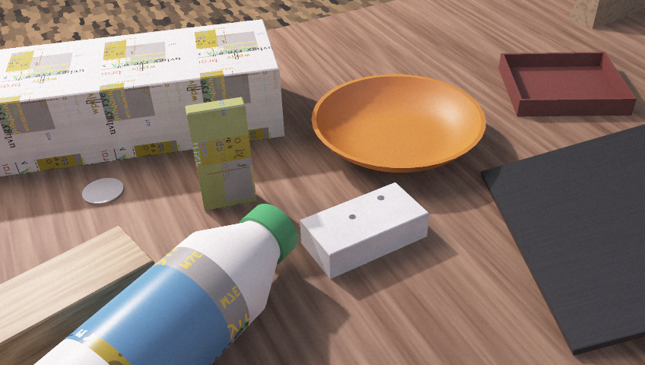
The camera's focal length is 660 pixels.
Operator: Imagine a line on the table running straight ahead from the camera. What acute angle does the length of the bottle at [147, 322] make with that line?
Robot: 36 deg
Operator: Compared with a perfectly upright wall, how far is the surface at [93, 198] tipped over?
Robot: 88 deg
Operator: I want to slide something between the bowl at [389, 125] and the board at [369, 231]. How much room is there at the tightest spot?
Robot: 1.0 cm
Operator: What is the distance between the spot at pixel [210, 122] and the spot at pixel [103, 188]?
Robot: 10.1 cm
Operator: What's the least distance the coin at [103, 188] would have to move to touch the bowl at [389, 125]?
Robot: 12.7 cm
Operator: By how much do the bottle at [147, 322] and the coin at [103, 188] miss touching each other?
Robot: 9.9 cm
